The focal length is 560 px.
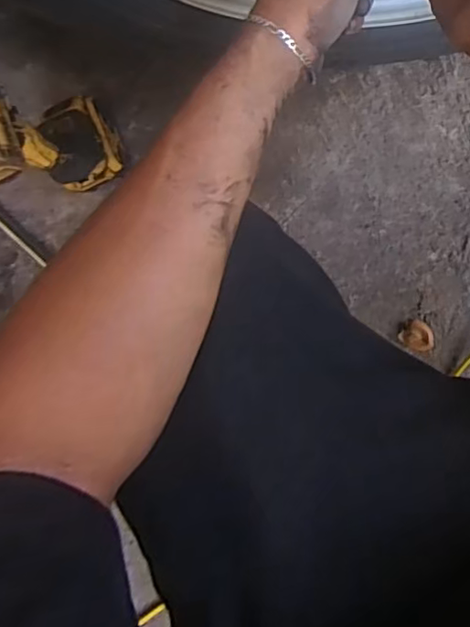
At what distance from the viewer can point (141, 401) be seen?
0.951 feet

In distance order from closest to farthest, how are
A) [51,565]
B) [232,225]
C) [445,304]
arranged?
1. [51,565]
2. [232,225]
3. [445,304]

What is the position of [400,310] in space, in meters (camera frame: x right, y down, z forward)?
(0.213, -0.007, 0.708)

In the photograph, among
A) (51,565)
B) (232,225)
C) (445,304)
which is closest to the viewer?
(51,565)

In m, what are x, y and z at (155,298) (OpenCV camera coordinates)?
(-0.034, -0.011, 0.279)

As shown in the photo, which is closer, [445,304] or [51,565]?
[51,565]

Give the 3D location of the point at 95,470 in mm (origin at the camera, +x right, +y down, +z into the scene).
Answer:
(-57, 62, 294)

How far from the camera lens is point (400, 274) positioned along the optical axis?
700 millimetres

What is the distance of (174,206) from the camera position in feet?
0.94

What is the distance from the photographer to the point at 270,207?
2.400 ft

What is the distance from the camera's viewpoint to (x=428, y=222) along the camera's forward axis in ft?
2.25

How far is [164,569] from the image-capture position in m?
0.37

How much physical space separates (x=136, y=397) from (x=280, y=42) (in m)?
0.19

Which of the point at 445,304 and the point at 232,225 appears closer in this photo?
the point at 232,225

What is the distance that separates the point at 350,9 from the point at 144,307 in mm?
195

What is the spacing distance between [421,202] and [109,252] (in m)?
0.51

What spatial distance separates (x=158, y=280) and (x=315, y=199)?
1.560 ft

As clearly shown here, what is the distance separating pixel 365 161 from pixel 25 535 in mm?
569

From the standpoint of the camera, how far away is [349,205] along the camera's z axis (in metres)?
0.71

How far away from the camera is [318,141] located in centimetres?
70.4

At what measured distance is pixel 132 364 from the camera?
0.914 ft

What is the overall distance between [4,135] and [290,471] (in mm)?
421
